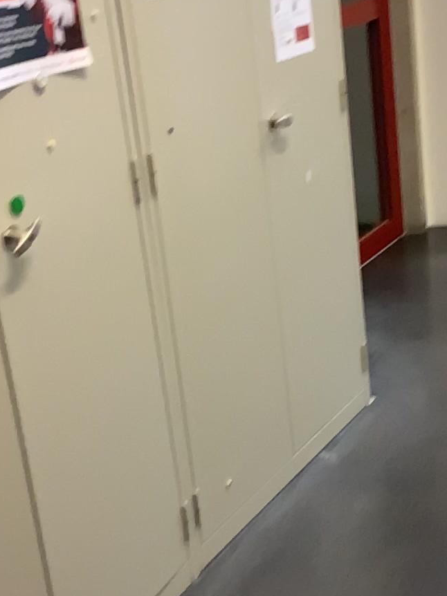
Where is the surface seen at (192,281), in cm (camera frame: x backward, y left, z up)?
(-250, 7, 4)

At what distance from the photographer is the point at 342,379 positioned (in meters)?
3.23

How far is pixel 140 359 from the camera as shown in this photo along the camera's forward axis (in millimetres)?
2332

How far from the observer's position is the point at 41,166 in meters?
1.99

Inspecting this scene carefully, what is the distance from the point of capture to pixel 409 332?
12.8 feet

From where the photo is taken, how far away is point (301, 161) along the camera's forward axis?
2900 mm

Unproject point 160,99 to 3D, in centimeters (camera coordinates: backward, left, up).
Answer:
(-234, 13, 42)

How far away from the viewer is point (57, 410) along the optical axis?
2083mm

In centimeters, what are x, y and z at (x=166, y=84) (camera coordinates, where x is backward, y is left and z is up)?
(-235, 12, 46)

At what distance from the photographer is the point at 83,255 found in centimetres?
213

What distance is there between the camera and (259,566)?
2573 millimetres

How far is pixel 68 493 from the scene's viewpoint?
2126 mm
